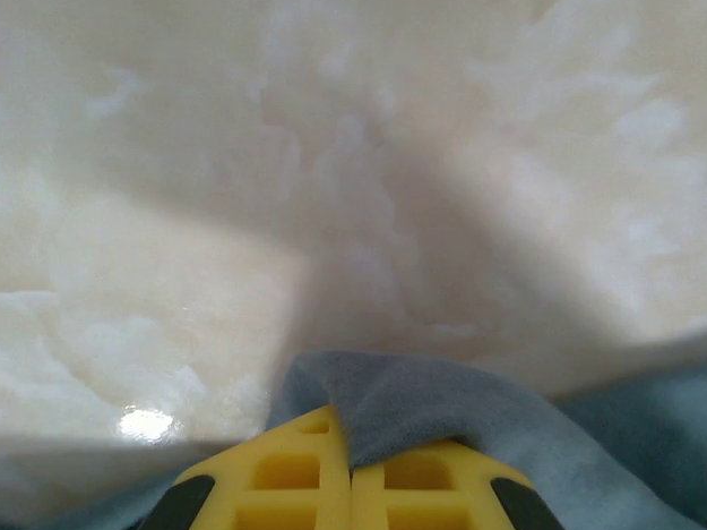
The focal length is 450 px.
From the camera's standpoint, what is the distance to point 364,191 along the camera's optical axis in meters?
0.128

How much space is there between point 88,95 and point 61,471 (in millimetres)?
114

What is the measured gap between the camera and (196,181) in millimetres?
123

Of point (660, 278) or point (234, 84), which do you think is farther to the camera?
point (660, 278)

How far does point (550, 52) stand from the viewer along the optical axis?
12.5 centimetres

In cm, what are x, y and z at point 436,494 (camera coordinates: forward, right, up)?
(6.1, 1.1, -3.1)

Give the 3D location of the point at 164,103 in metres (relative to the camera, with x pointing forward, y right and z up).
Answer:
(0.118, -0.051, 0.043)

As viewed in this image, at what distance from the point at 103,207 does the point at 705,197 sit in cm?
18.0

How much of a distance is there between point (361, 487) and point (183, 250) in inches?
3.52

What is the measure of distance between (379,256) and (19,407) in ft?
0.387

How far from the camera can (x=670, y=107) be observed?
0.132 metres

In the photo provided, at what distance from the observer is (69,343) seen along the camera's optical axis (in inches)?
5.10

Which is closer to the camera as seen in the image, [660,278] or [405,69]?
[405,69]

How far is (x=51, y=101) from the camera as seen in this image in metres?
0.115

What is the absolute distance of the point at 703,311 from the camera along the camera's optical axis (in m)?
0.147

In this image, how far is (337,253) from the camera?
13.1 centimetres

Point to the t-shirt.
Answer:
[447, 410]
